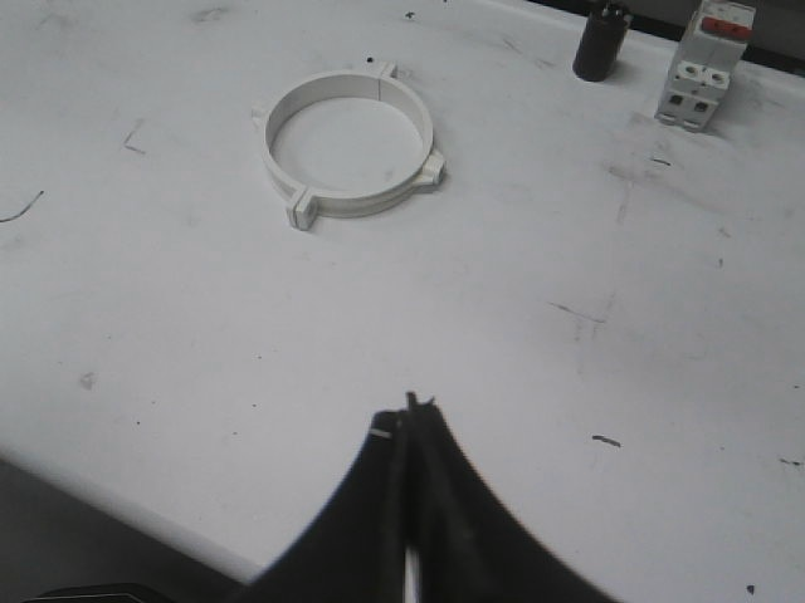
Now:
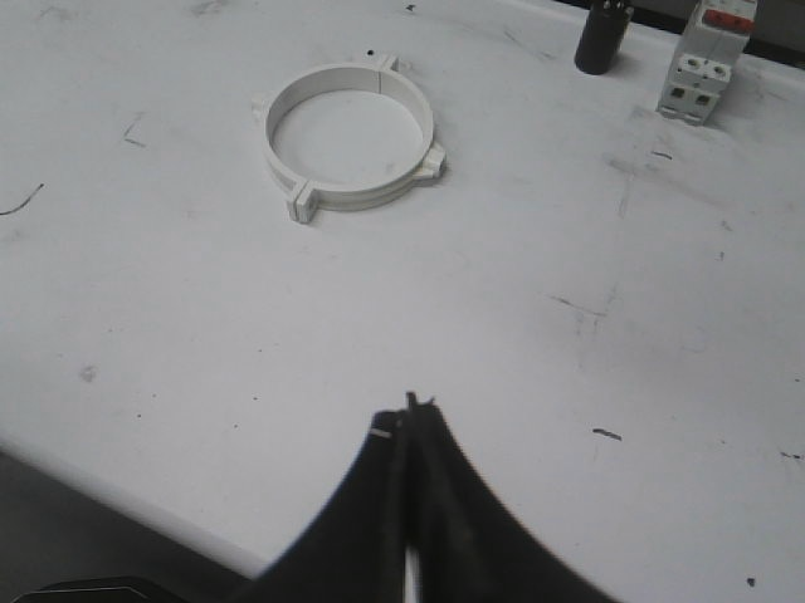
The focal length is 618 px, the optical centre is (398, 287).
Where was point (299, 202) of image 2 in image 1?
[299, 209]
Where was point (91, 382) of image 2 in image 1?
[90, 389]
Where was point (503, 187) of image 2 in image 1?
[502, 194]
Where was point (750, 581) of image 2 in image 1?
[750, 588]
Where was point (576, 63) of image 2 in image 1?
[575, 70]
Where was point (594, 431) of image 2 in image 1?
[593, 438]
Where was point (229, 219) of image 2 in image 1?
[229, 225]
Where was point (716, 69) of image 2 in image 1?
[714, 76]
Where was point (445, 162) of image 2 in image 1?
[445, 169]
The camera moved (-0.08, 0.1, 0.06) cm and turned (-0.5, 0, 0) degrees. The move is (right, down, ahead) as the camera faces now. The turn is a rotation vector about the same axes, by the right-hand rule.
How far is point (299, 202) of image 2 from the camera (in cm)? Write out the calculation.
In image 1: (299, 209)
Lens distortion: small
Corrected for the turn = (299, 209) rotated by (0.5, 0, 0) degrees = (299, 204)
Parallax in y = 204 − 202 = 2 px, too small to triangulate
Depth by eye ≈ 39.3 cm
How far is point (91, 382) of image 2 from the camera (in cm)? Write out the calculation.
In image 1: (90, 389)
Lens distortion: small
Corrected for the turn = (90, 389) rotated by (0.5, 0, 0) degrees = (90, 383)
Parallax in x = 90 − 91 = -1 px, too small to triangulate
Depth by eye ≈ 35.1 cm
